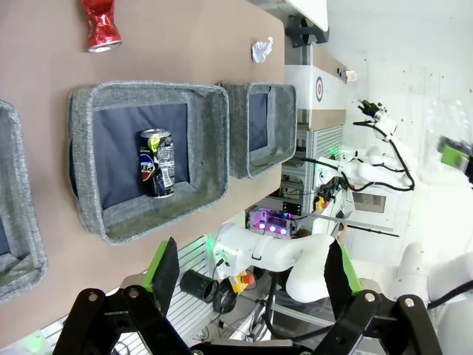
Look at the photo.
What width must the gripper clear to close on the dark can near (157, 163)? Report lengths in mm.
59
